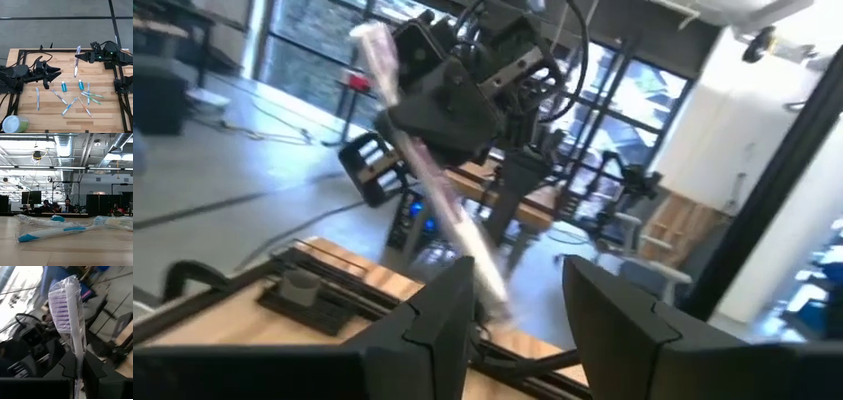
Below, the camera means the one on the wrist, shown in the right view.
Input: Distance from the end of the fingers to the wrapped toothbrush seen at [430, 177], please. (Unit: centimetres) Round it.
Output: 12 centimetres, roughly.
